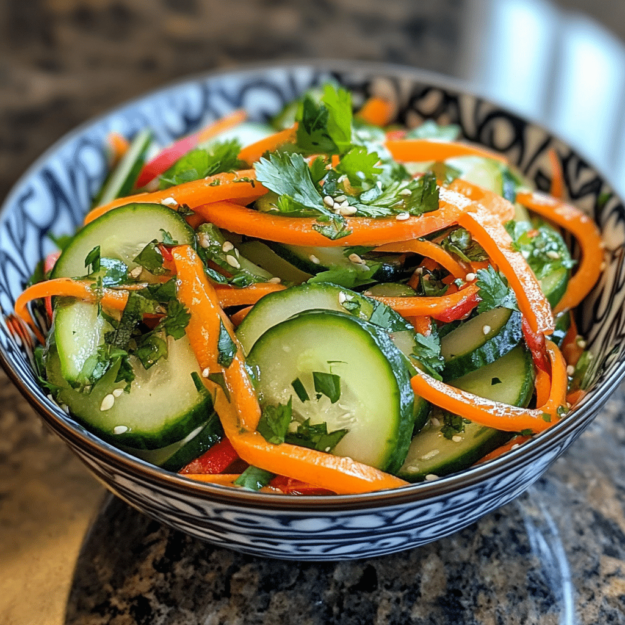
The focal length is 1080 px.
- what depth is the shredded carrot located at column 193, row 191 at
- Seen from the camera, the shredded carrot located at column 193, row 191 lies at a depth of 12.3 in.
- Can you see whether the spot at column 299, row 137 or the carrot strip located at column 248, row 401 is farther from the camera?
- From the camera's viewpoint, the farther of the spot at column 299, row 137 and the carrot strip located at column 248, row 401 is the spot at column 299, row 137.
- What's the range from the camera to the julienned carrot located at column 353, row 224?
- From the viewpoint of this photo, the julienned carrot located at column 353, row 224 is 11.8 in away.
